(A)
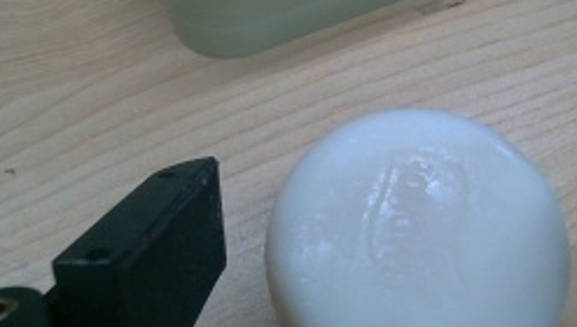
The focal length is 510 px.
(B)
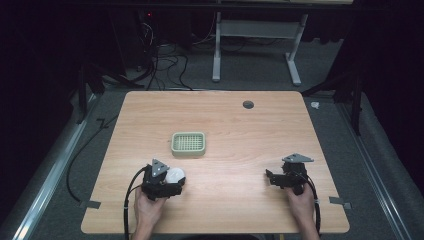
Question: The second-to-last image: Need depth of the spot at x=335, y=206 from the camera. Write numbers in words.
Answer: Ten centimetres

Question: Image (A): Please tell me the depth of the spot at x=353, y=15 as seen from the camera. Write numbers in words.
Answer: Eighteen centimetres

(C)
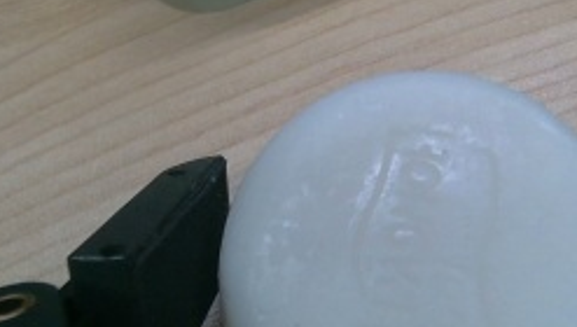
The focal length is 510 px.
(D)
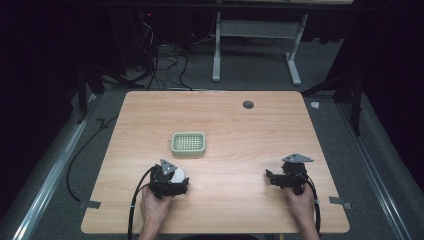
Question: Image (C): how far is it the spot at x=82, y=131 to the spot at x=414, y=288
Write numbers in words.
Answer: Ten centimetres

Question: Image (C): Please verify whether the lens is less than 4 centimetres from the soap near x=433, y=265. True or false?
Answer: False

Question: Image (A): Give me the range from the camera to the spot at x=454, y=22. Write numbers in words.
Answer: Eighteen centimetres

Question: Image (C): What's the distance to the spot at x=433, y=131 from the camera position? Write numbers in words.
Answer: Seven centimetres

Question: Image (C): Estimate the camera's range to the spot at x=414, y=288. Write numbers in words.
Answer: Six centimetres

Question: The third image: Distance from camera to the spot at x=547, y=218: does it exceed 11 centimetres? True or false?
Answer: False

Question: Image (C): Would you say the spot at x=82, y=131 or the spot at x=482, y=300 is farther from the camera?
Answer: The spot at x=82, y=131

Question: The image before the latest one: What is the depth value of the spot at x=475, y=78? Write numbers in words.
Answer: Eight centimetres

